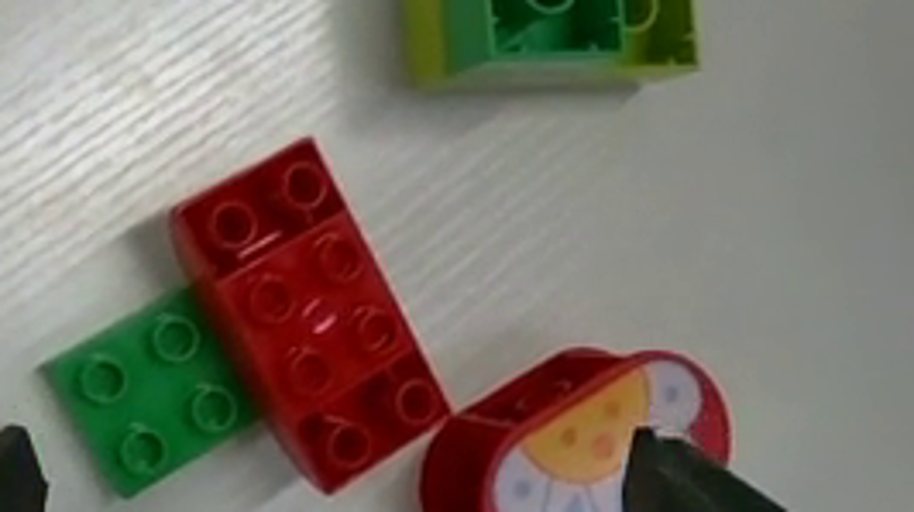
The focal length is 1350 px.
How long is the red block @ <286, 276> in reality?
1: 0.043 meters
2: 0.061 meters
2
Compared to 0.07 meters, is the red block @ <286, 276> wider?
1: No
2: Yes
1
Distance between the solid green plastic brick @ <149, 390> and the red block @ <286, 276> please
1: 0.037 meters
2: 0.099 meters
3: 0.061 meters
1
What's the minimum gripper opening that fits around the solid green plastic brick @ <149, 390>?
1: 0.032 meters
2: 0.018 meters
1
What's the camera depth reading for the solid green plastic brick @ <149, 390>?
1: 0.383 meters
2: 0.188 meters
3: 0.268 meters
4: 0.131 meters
3
